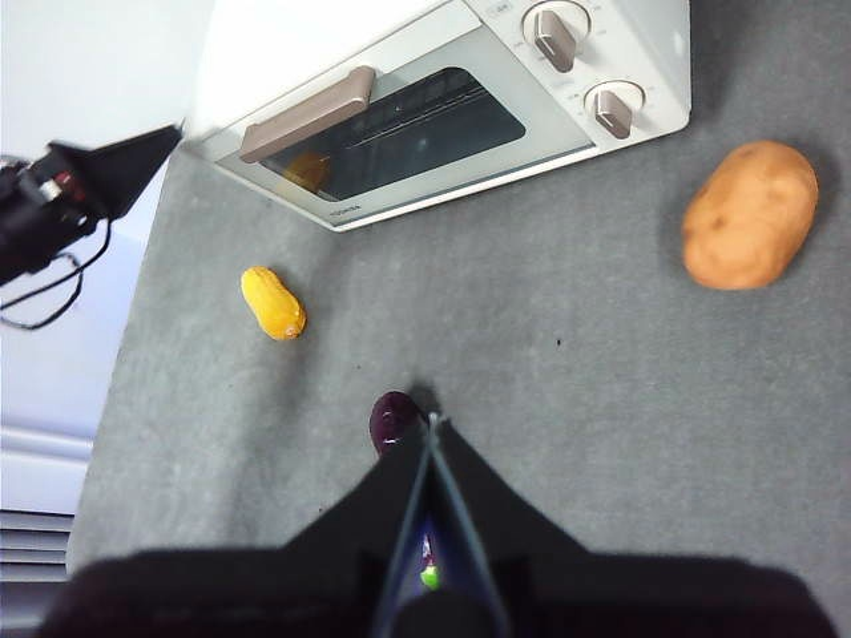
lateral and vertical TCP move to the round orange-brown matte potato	Right 17.5cm, up 0.2cm.
